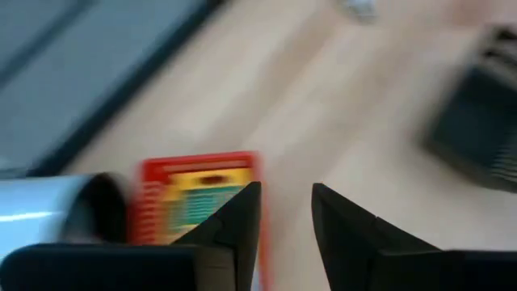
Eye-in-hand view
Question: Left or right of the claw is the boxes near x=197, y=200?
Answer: Left.

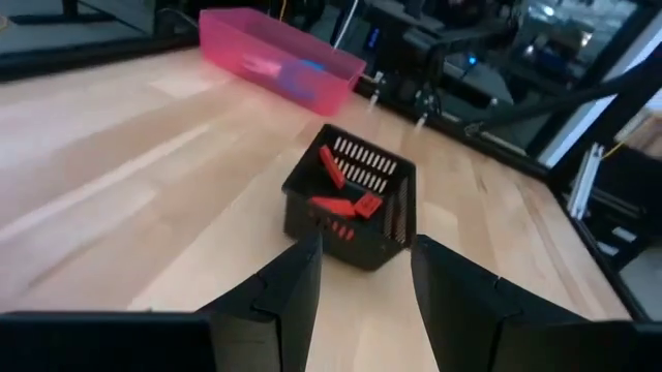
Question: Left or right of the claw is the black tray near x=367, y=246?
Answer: Right.

